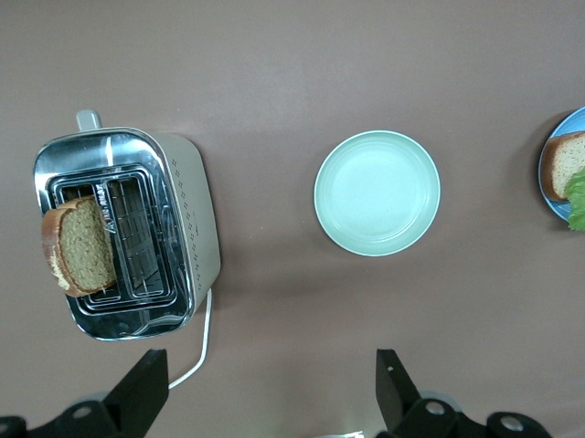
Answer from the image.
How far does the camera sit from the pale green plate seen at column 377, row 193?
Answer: 57.3cm.
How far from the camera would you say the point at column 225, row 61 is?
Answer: 53.7cm.
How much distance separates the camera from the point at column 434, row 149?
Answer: 56.5cm.
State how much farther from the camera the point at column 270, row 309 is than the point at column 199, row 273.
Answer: 15.9cm.
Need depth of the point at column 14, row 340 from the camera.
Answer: 62.0cm.
